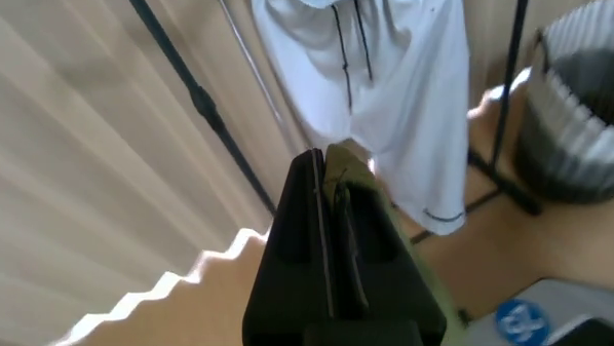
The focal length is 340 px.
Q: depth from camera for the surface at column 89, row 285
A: About 1.264 meters.
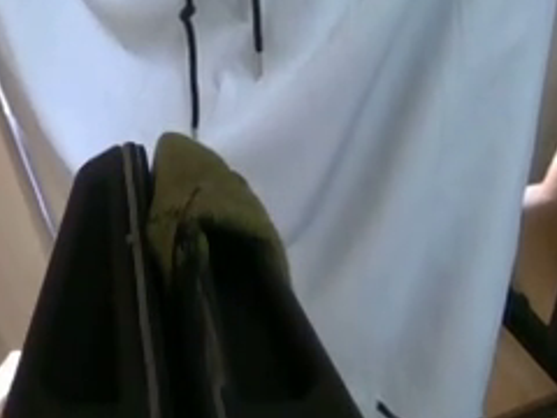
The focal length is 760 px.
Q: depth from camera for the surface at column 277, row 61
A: About 0.524 meters.
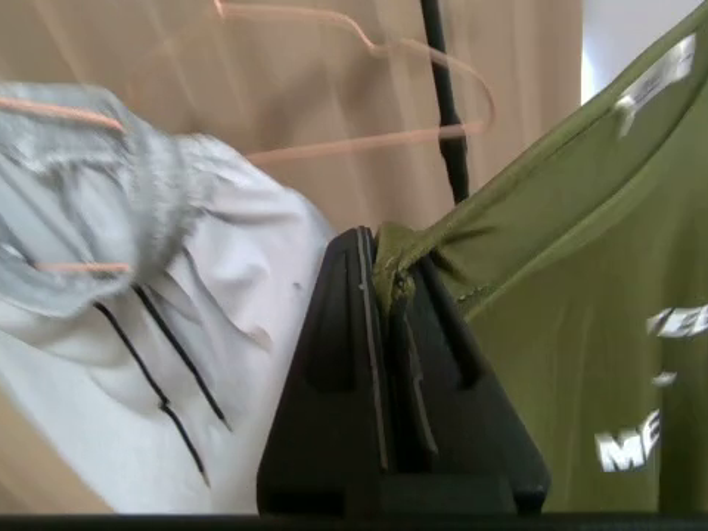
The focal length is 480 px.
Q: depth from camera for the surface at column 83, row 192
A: About 0.372 meters.
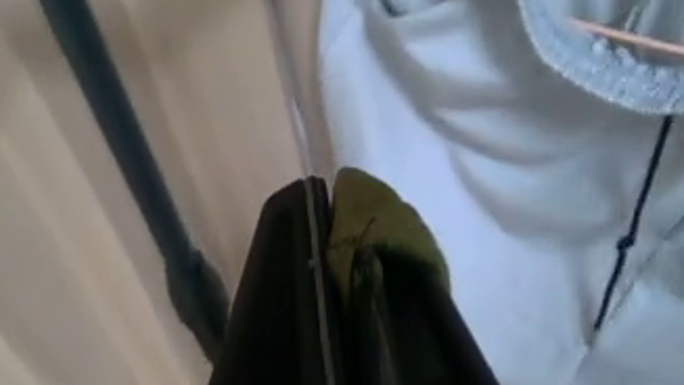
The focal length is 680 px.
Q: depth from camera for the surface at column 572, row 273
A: About 0.537 meters.
